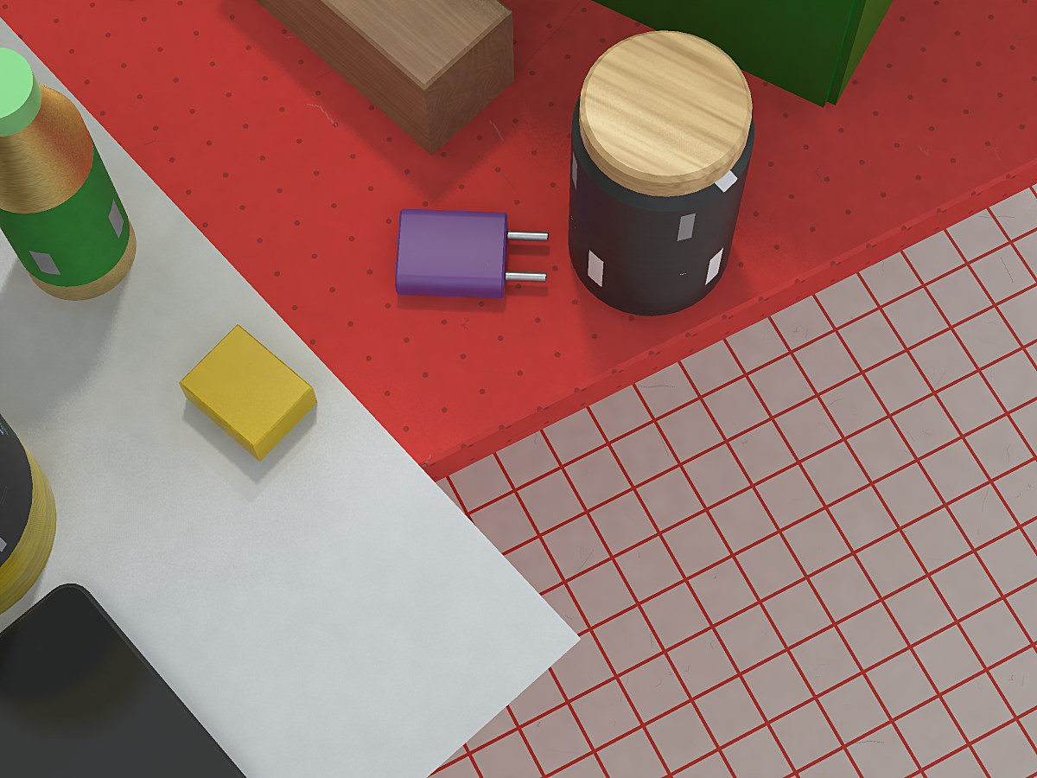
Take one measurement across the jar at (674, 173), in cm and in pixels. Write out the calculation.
Real size ≈ 6.7 cm
Endpoints: (571, 170), (746, 176)
Apparent size = √((746 − 571)² + (176 − 170)²) = 175 px
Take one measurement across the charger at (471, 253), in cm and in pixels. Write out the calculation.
Real size ≈ 3.8 cm
Endpoints: (470, 297), (473, 210)
Apparent size = √((473 − 470)² + (297 − 210)²) = 87 px
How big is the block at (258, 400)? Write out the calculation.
Real size ≈ 4.6 cm
Endpoints: (206, 355), (291, 428)
Apparent size = √((291 − 206)² + (428 − 355)²) = 112 px
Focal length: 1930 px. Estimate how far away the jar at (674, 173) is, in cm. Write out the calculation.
Distance = focal length × real size ÷ apparent size = 1930 × 6.7 ÷ 175 = 73.9 cm
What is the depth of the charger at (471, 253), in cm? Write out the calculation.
Distance = focal length × real size ÷ apparent size = 1930 × 3.8 ÷ 87 = 84.3 cm
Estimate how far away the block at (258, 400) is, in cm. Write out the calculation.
Distance = focal length × real size ÷ apparent size = 1930 × 4.6 ÷ 112 = 79.3 cm
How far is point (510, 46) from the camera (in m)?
0.83
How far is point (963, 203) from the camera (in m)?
0.84
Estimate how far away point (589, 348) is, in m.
0.81
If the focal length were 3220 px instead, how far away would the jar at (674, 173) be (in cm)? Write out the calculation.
Distance = focal length × real size ÷ apparent size = 3220 × 6.7 ÷ 175 = 123.3 cm
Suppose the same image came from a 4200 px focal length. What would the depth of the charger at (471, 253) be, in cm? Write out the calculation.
Distance = focal length × real size ÷ apparent size = 4200 × 3.8 ÷ 87 = 183.4 cm
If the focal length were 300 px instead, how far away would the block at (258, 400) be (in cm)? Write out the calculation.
Distance = focal length × real size ÷ apparent size = 300 × 4.6 ÷ 112 = 12.3 cm
